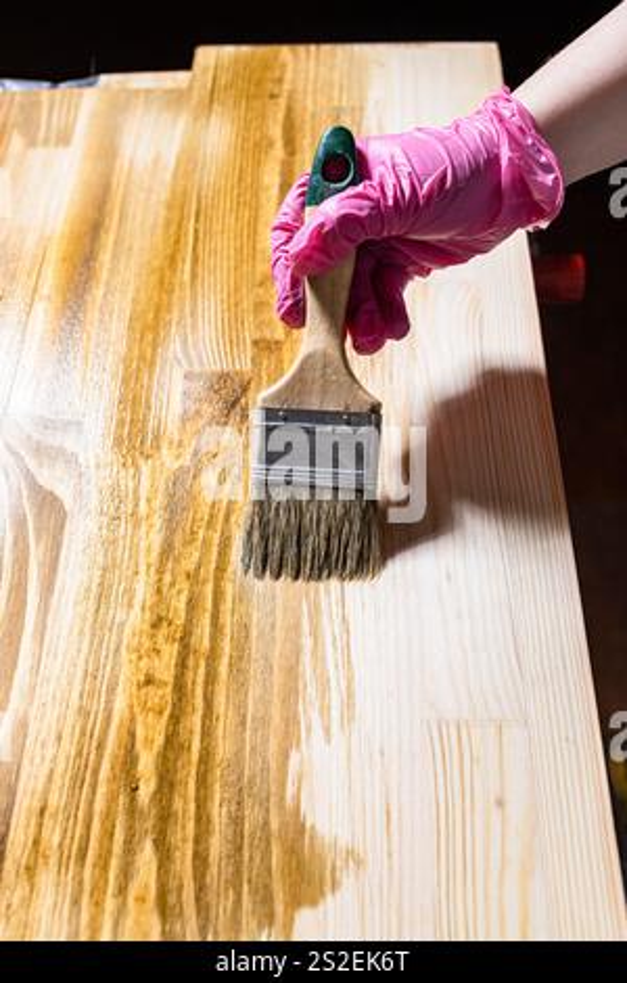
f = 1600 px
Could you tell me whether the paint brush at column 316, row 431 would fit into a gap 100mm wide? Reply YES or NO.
YES.
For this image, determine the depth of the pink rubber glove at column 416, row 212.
848mm.
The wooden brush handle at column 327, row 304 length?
149mm.
